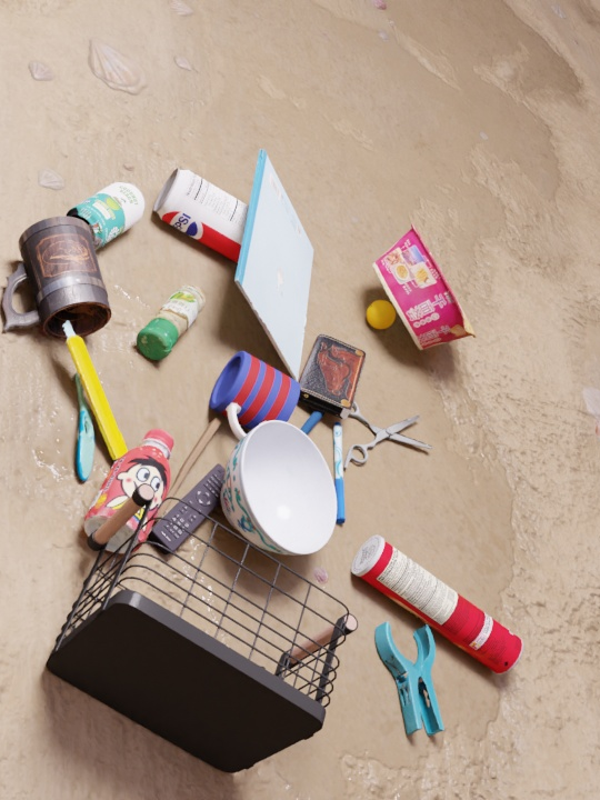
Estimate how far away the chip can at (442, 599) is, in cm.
116.1
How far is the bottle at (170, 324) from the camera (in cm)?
117.7
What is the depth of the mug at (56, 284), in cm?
109.1
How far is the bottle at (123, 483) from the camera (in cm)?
101.5
